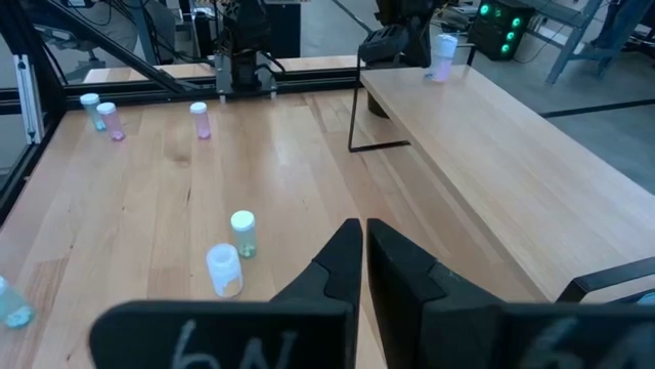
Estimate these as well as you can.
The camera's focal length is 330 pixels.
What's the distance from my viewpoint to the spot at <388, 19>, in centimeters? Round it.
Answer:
Depth: 42 centimeters.
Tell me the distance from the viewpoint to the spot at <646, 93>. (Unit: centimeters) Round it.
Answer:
Estimated at 302 centimeters.
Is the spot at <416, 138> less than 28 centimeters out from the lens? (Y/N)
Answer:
N
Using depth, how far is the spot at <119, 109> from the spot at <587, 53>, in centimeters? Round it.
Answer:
Around 410 centimeters.
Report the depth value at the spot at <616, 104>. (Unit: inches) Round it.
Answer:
The depth is 111 inches.
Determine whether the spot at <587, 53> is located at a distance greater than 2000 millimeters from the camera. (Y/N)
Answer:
Y
